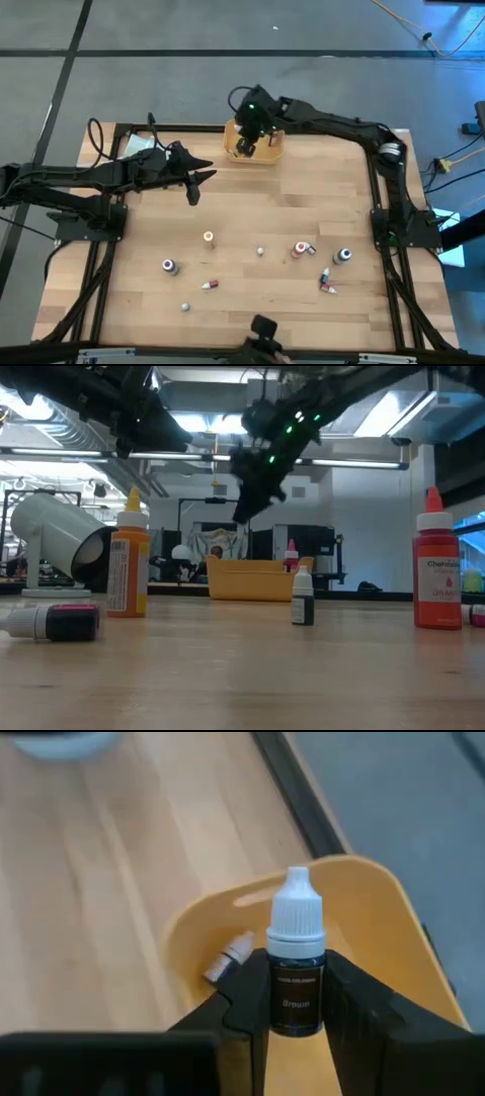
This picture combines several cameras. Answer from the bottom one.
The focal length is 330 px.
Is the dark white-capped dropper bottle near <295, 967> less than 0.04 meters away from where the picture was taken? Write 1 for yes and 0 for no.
0

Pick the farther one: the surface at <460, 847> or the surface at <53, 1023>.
the surface at <460, 847>

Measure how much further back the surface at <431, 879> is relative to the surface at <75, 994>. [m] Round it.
0.94 meters

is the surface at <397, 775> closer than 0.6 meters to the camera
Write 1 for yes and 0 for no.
0

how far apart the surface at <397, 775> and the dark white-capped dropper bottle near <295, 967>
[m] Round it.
1.46 meters

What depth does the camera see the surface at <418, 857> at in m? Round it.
1.21 meters

